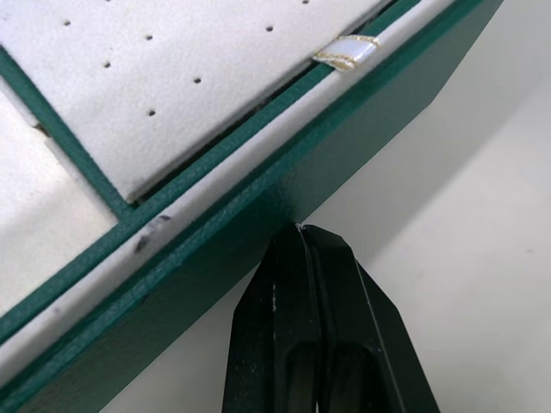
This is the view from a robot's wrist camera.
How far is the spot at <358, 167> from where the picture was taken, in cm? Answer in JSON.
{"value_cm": 11.0}
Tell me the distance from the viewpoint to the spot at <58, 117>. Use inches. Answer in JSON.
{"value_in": 2.7}
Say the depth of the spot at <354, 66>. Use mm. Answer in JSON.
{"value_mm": 61}
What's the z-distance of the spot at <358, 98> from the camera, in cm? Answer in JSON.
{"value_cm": 6.6}
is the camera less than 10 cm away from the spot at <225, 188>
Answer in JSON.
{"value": true}
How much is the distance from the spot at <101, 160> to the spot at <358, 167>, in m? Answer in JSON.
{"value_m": 0.076}
